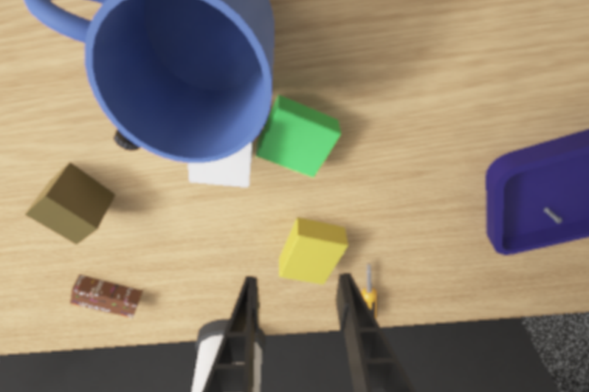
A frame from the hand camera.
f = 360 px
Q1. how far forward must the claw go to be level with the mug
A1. 16 centimeters.

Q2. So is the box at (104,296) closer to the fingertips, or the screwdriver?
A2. The screwdriver.

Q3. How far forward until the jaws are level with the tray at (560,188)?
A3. 15 centimeters.

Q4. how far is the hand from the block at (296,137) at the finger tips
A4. 14 centimeters.

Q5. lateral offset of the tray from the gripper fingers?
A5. 23 centimeters to the right.

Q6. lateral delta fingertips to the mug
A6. 7 centimeters to the left.

